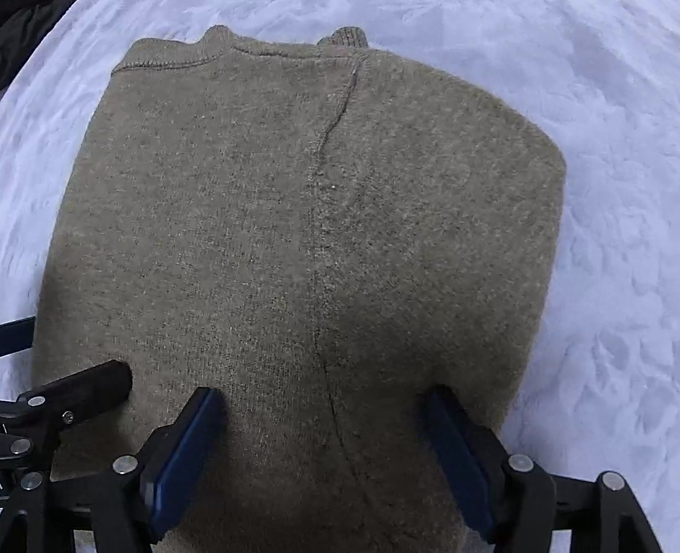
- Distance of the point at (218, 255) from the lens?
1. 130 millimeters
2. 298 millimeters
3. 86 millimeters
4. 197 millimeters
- 1
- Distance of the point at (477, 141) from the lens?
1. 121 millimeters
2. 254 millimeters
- 1
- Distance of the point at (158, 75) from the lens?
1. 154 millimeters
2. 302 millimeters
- 1
